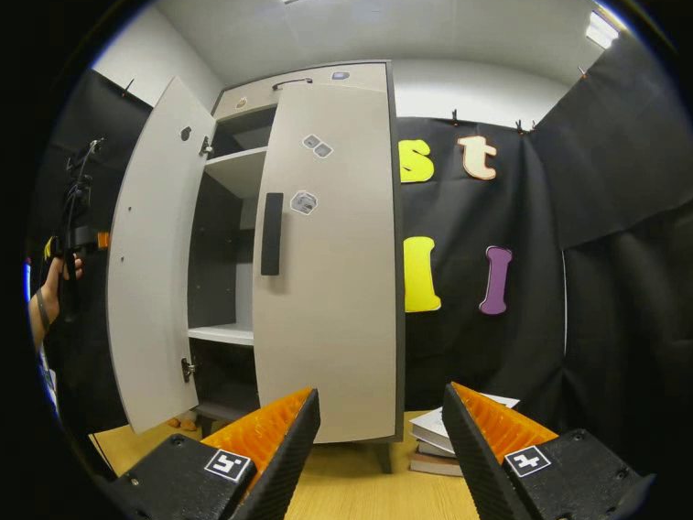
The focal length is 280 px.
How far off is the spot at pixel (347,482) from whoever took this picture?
~14.1 in
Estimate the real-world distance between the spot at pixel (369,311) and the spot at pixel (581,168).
~41.2 in
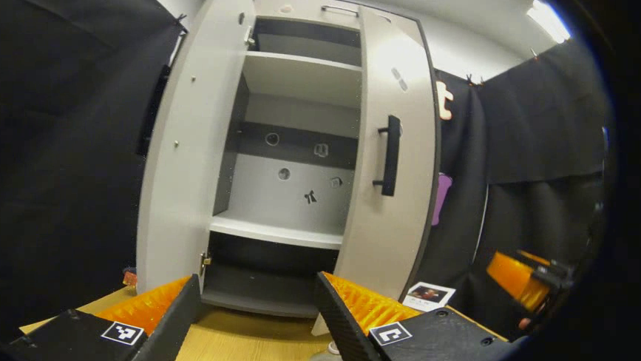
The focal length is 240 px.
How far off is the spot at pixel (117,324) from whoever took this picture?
~1.9 in
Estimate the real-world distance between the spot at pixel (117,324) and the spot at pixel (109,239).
~41.4 in
